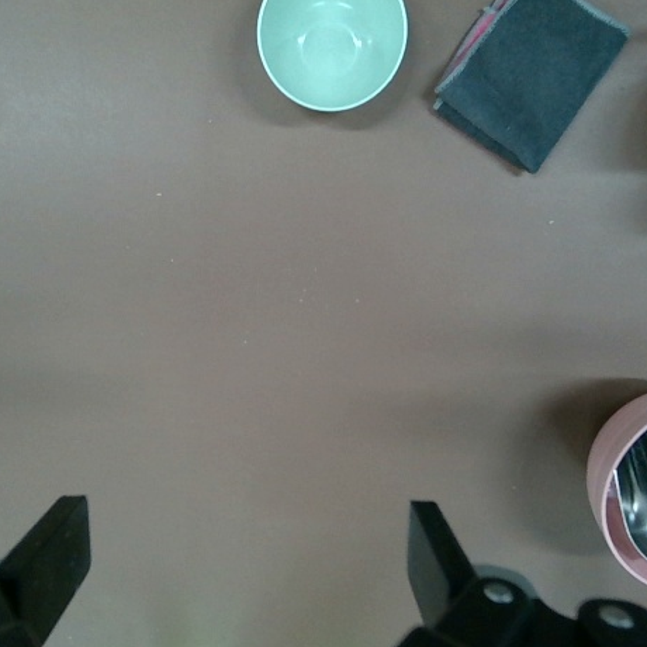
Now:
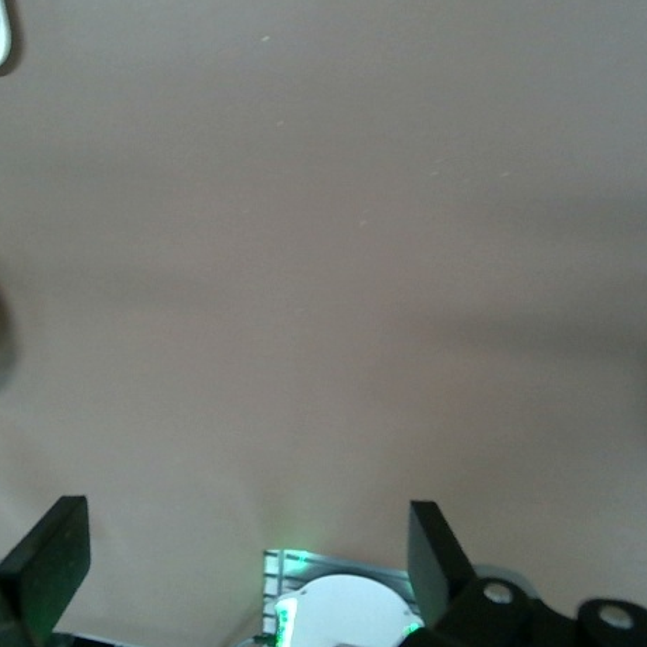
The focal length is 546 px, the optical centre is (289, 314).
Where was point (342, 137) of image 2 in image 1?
[224, 271]
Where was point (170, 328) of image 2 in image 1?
[69, 444]
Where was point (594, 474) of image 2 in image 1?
hidden
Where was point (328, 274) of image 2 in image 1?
[217, 388]
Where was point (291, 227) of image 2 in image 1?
[183, 346]
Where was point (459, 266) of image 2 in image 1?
[328, 376]
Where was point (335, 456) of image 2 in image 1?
[230, 563]
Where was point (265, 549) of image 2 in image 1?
out of view
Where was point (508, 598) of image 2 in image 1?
on the gripper
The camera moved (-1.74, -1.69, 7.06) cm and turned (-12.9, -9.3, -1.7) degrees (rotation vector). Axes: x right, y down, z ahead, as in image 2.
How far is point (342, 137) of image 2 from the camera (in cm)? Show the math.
Same point in image 1: (224, 271)
Lens distortion: small
With the camera's turn undone = (224, 271) rotated by (12.9, 9.3, 1.7) degrees = (316, 143)
Shift in x = 316 − 342 = -26 px
Pixels from centre = 316 − 289 = 27 px
Depth = (focal length × move right − pixels from centre × move ahead) / shift = (546 × (-1.74) − 27 × 7.06) / (-26) = (-950.04 − 190.62) / (-26) = -1140.66 / (-26) = 43.9 cm
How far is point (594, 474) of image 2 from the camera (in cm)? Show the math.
Same point in image 1: hidden, so can't triangulate
Estimated depth ≈ 52.7 cm
